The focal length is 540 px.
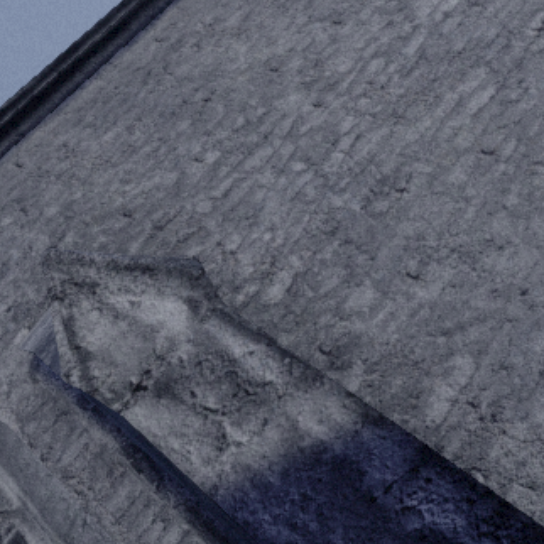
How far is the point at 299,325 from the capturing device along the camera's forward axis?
309cm

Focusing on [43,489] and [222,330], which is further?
[43,489]

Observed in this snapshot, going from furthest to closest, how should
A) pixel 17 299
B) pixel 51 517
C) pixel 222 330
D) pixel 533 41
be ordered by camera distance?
1. pixel 533 41
2. pixel 17 299
3. pixel 51 517
4. pixel 222 330

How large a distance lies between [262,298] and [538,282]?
55.6 inches

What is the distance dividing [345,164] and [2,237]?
95.3 inches

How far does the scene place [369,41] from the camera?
13.8ft

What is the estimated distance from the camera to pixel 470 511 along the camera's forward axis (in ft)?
4.93

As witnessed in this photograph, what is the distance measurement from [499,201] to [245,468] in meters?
2.45

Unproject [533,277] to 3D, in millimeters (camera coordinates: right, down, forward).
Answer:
(1312, 29, 3132)

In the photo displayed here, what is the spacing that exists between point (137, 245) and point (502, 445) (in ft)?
7.41

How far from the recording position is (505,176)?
11.4ft

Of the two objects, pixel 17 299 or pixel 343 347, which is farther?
pixel 17 299

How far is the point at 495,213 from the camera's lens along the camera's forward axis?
3.35 metres

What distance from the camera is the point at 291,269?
327 cm

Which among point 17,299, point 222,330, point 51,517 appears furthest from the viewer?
point 17,299

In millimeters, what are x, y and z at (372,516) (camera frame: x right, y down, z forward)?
(248, 640, 1500)

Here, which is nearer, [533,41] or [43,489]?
[43,489]

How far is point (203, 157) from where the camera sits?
3788 mm

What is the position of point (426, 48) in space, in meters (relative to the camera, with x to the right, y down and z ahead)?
(1.04, -1.59, 4.10)

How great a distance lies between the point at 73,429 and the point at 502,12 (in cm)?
404

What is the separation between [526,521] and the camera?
1.49 meters

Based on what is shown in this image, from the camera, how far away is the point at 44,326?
9.14 feet

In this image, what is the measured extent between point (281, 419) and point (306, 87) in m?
2.99
